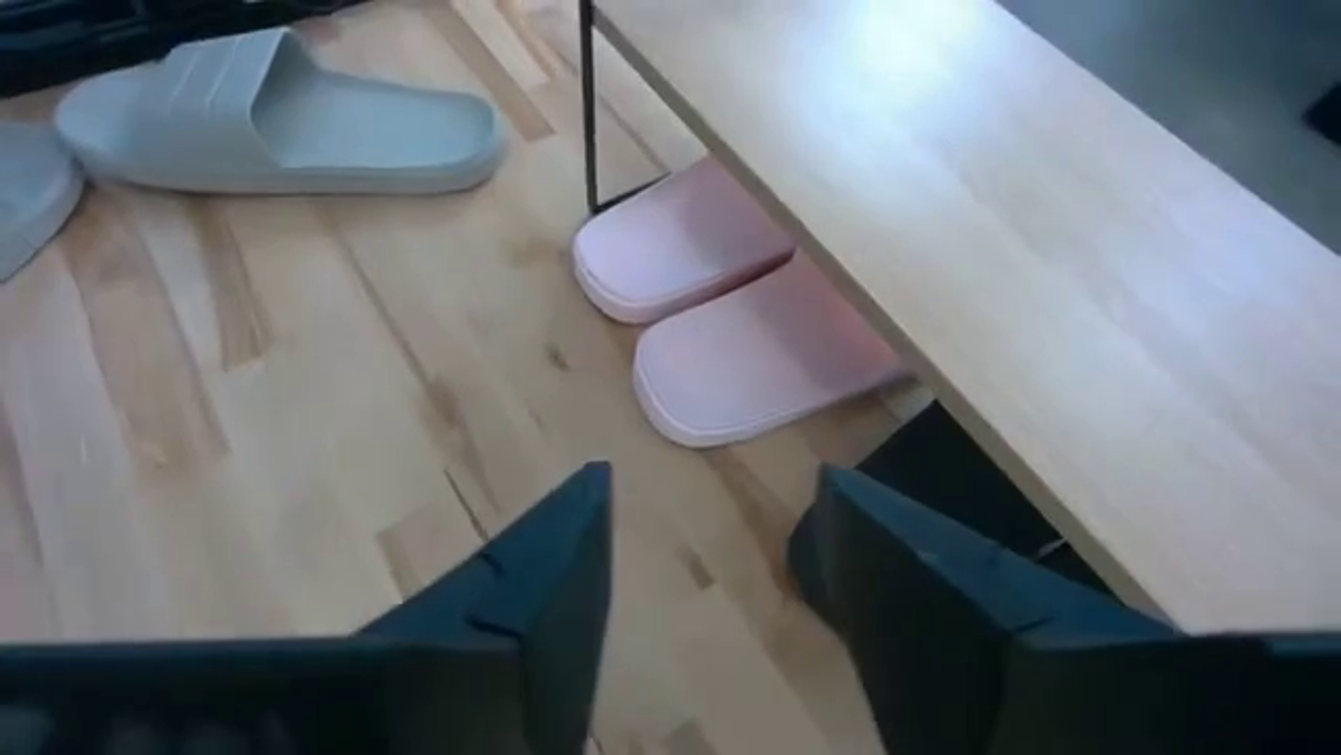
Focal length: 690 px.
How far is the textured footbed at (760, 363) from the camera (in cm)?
41.1
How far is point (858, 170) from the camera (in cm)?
29.1
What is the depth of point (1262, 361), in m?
0.260
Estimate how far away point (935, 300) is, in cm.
26.1
